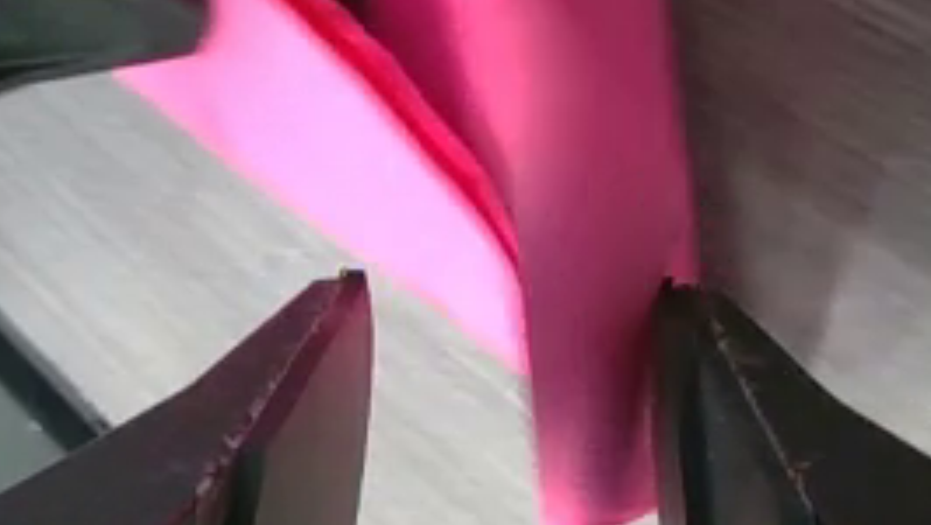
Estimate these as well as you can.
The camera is 11.9 centimetres above the work surface.
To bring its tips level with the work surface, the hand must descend 3.6 centimetres.
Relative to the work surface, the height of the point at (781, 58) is 0.0 centimetres.
